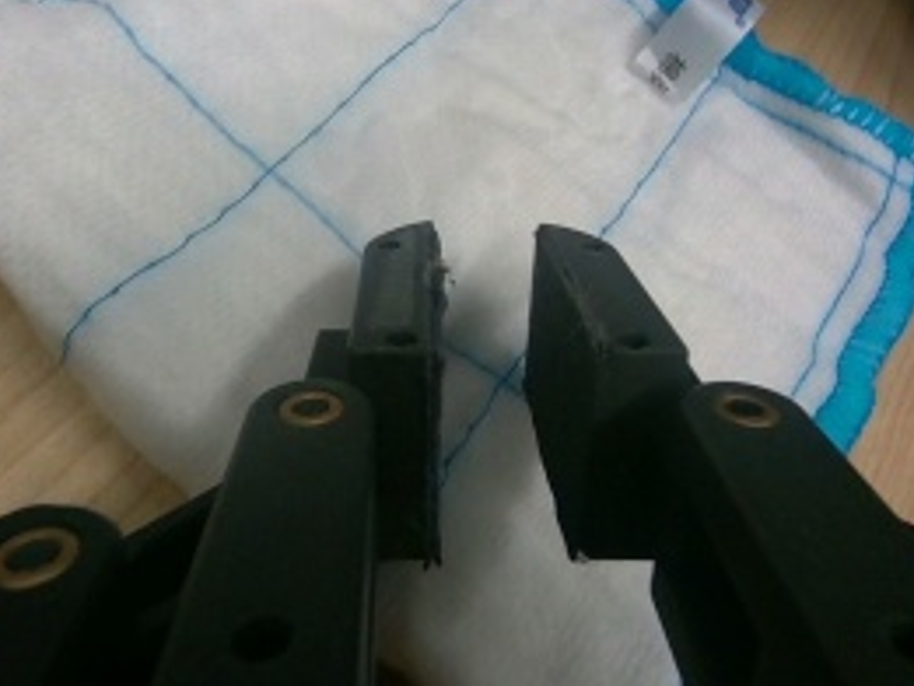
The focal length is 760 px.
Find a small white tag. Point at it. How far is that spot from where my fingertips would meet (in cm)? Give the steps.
Where the fingertips would meet: pixel (478, 317), depth ≈ 11.4 cm
Small white tag: pixel (719, 12), depth ≈ 14.0 cm
Ahead = object depth − fingertip depth = 14.0 − 11.4 = 2.6 cm
Right of the fingertips ≈ 4.7 cm
Down from the fingertips ≈ -5.5 cm
Straight-line distance = √(ahead² + right² + down²) = √(2.6² + 4.7² + (-5.5)²) = 7.7 cm
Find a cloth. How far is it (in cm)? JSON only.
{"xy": [180, 64], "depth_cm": 12.7}
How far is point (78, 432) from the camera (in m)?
0.10
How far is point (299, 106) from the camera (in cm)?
13.0
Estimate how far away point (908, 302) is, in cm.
14.2
